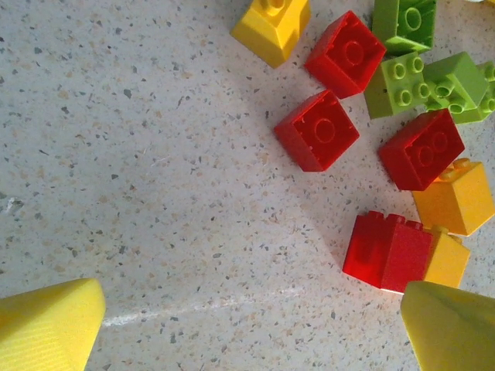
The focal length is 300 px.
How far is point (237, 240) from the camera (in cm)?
16.5
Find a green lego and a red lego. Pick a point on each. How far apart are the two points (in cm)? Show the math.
Green lego: pixel (397, 89), depth ≈ 17.9 cm
Red lego: pixel (344, 59), depth ≈ 16.1 cm
Gap in the image plane ≈ 3.9 cm
Depth gap = 17.9 - 16.1 = 1.8 cm
Total distance = √(gap in the image plane² + depth gap²) = √(3.9² + 1.8²) = 4.3 cm
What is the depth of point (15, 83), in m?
0.13
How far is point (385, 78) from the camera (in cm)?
17.6
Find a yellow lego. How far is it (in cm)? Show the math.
Position in the image: (456, 202)
Opposite edges: (439, 176), (477, 228)
Span in the image = √((477 - 439)² + (228 - 176)²) = 64 px
Real span ≈ 4.2 cm
Depth = focal length × real span / span in the image = 300 × 4.2 / 64 = 19.7 cm
